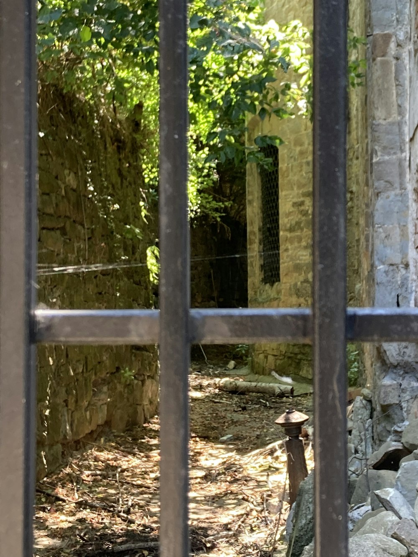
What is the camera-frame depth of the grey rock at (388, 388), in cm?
358.8
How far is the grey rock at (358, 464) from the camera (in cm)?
346.6
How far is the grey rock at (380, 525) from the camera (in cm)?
222.3
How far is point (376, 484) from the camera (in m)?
2.947
